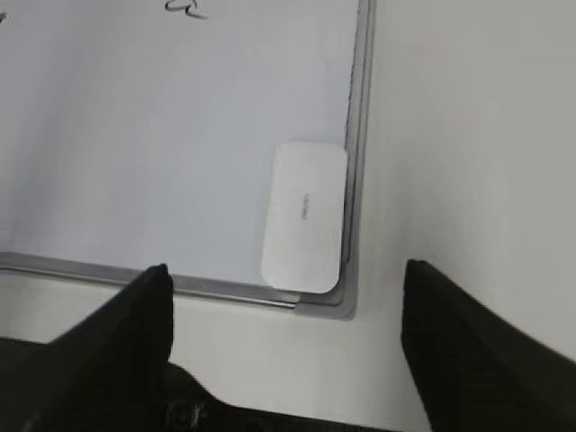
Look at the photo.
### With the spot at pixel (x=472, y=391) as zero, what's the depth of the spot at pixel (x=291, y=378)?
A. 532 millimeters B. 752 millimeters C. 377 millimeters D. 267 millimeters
D. 267 millimeters

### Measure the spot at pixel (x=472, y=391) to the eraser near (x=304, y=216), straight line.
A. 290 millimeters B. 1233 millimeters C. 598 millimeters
A. 290 millimeters

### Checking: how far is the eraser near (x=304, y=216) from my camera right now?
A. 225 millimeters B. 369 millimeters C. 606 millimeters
B. 369 millimeters

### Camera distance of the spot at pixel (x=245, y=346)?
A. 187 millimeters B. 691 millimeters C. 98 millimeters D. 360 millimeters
D. 360 millimeters

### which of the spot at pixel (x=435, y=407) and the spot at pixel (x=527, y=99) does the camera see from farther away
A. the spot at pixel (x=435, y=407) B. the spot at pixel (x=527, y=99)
B. the spot at pixel (x=527, y=99)

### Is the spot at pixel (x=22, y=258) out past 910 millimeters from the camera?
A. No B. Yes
A. No

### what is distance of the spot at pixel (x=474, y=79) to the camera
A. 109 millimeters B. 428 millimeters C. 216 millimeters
B. 428 millimeters

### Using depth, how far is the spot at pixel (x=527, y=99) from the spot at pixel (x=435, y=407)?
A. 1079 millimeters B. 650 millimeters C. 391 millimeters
C. 391 millimeters

